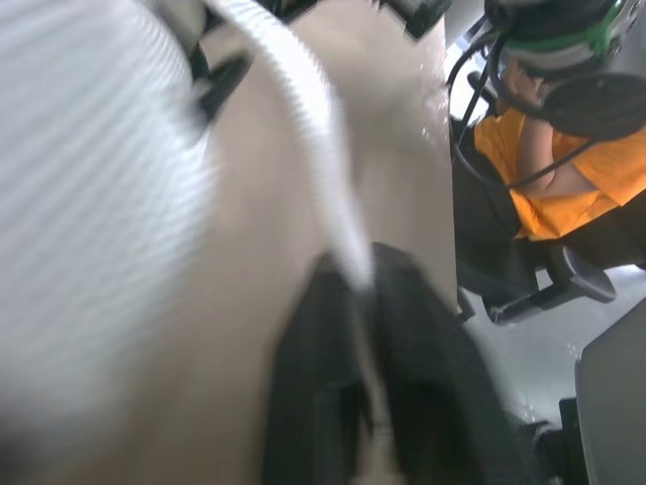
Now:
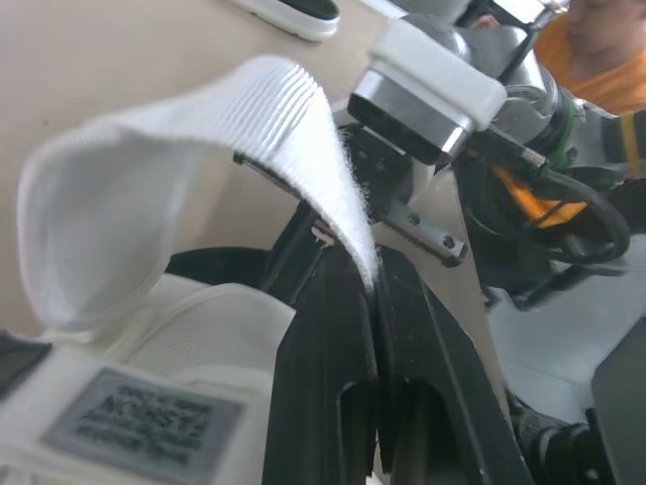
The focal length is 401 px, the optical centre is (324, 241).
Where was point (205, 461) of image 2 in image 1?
moved
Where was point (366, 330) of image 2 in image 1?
on the gripper
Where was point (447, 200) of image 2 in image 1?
[431, 110]
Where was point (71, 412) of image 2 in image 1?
out of view
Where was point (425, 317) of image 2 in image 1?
on the gripper
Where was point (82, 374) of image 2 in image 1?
out of view
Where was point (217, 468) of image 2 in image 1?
out of view
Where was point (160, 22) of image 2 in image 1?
out of view
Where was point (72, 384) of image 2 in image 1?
out of view
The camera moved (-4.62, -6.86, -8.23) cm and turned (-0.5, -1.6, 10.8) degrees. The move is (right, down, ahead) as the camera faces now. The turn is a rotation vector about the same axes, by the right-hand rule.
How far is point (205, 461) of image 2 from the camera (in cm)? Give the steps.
Same point in image 1: it moved, so can't triangulate
Estimated depth ≈ 6.2 cm
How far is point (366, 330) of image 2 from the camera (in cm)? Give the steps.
Same point in image 1: it moves with the camera, so can't triangulate
Estimated depth ≈ 6.3 cm
